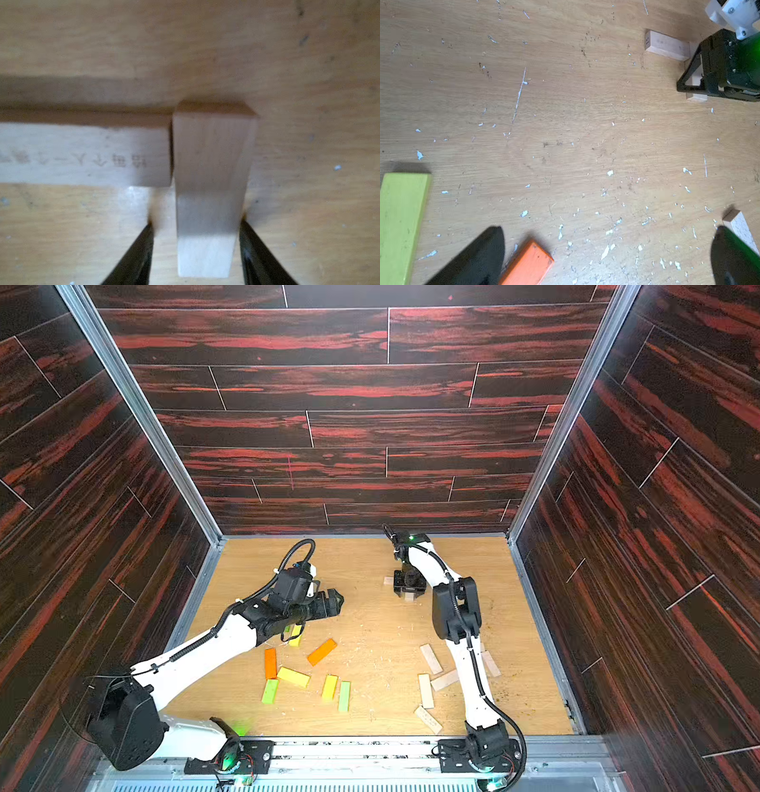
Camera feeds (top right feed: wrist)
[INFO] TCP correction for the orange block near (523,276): Left by 7 centimeters, down by 13 centimeters.
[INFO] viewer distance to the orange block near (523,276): 21 centimeters.
